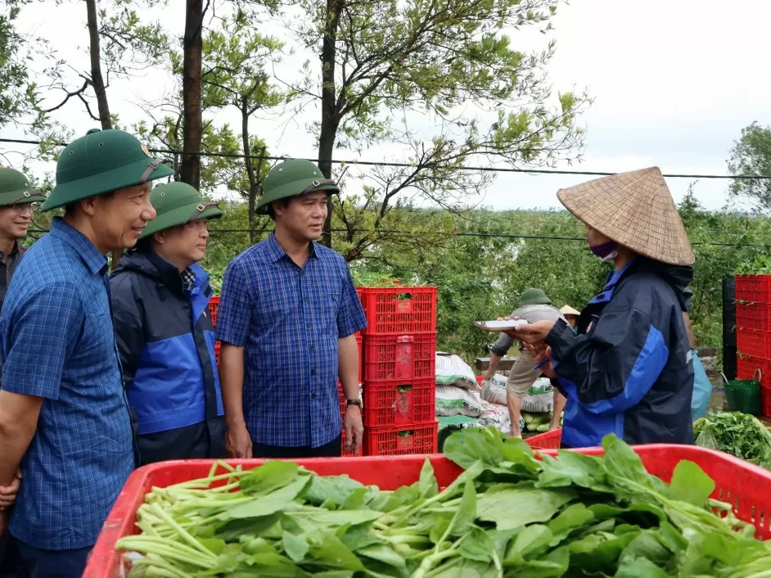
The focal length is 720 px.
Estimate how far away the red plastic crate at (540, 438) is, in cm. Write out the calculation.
Edge pixels: (524, 439), (560, 439)
Physical span ~ 24.8 cm
Span in pixels = 560 - 524 = 36 px
Depth = focal length * physical span / span in pixels = 720 * 24.8 / 36 = 496.0 cm
